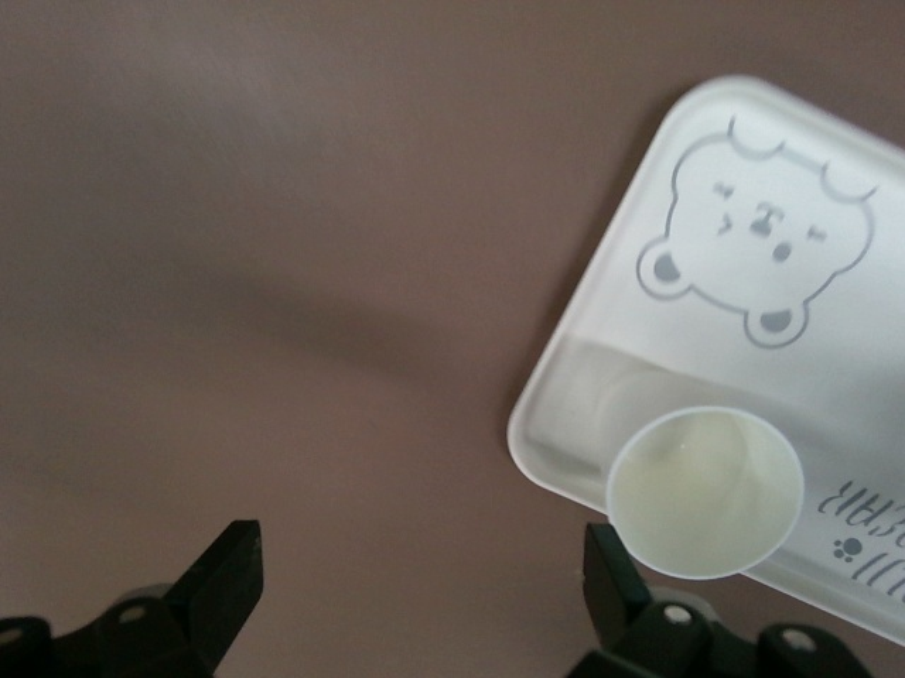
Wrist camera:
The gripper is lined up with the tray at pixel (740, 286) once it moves 15.3 cm right and 8.2 cm up.
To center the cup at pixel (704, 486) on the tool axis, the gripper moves 14.7 cm right and 2.8 cm down.
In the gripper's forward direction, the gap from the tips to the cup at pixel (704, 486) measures 13.6 cm.
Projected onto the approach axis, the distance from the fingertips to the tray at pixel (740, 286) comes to 11.8 cm.
